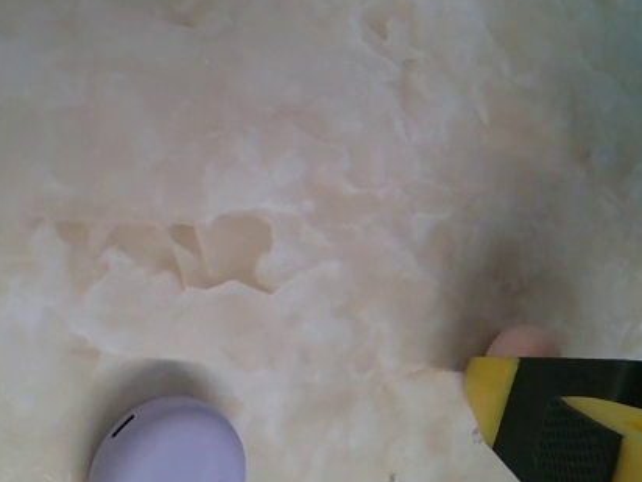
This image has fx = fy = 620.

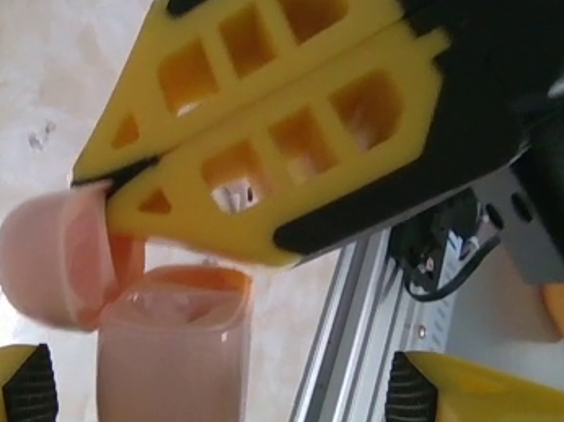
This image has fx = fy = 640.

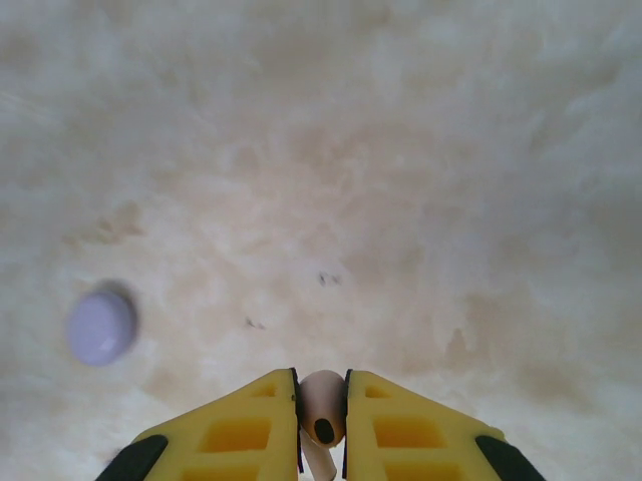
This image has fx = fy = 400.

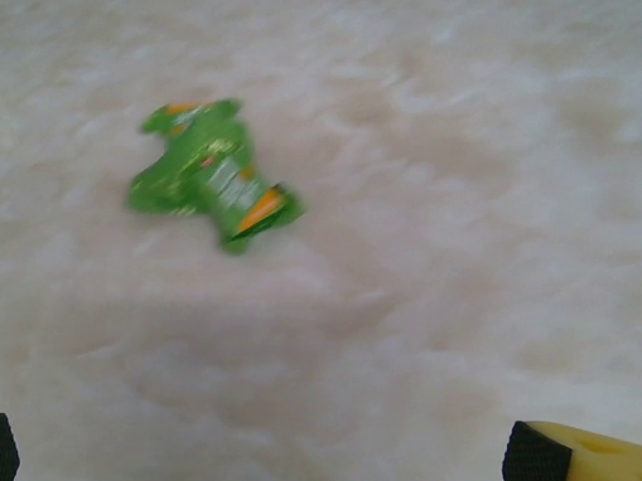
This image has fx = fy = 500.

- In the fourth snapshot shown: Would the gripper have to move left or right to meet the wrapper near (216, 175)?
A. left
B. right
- A
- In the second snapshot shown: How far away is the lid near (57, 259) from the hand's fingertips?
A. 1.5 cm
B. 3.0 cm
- B
